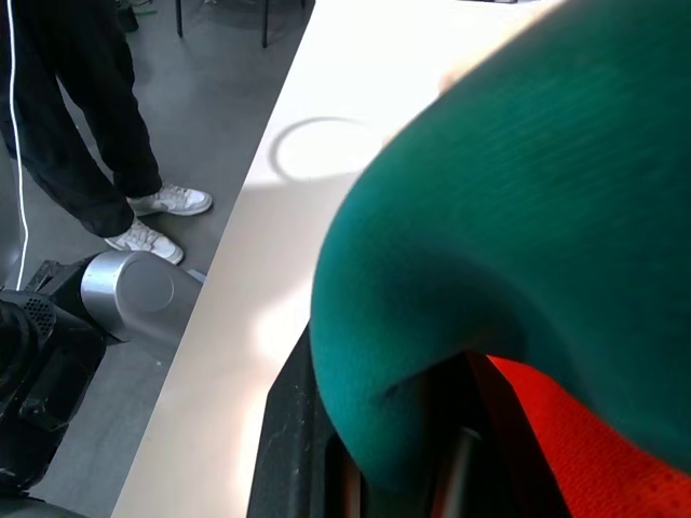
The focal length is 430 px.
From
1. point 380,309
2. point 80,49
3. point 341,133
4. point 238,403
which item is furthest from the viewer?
point 80,49

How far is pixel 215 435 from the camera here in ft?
0.740

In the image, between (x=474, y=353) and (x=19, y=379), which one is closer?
(x=474, y=353)

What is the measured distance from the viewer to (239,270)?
0.977 ft

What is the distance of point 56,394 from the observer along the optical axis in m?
0.253

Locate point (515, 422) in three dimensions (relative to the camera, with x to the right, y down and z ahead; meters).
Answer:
(0.026, 0.024, 0.062)

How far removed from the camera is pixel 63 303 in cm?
31.4

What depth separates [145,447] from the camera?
0.770ft

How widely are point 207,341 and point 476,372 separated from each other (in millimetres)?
238

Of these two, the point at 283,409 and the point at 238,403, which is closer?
the point at 283,409

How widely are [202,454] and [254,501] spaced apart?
0.184 m

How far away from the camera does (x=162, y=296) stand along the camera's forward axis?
325 mm

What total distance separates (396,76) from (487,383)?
42.1cm

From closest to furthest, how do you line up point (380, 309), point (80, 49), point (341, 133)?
point (380, 309) < point (341, 133) < point (80, 49)

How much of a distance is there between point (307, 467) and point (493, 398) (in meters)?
0.029

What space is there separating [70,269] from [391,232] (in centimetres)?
36.8

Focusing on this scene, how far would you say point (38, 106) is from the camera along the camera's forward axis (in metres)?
0.876

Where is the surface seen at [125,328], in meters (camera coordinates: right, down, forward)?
(-0.158, 0.052, 0.314)

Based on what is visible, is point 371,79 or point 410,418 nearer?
point 410,418

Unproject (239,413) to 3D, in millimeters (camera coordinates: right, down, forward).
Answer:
(-55, 84, 231)

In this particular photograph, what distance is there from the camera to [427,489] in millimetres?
63

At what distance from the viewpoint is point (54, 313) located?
28.4 centimetres

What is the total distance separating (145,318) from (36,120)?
82.5 cm
